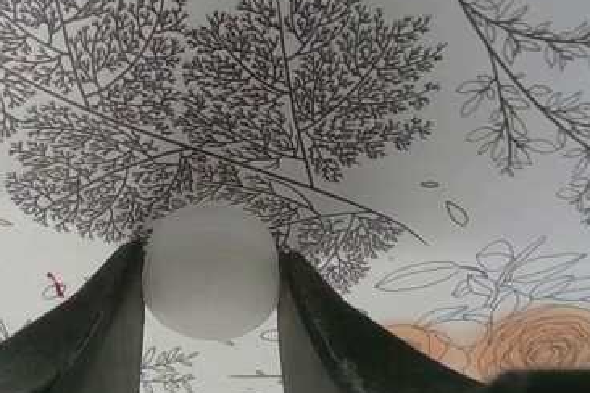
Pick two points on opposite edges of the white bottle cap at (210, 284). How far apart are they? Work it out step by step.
Real size ≈ 3.4 cm
Endpoints: (210, 202), (210, 340)
Size in the image = 340 - 202 = 138 px
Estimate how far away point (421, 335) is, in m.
0.170
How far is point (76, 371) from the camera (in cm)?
7.7
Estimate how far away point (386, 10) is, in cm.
12.0
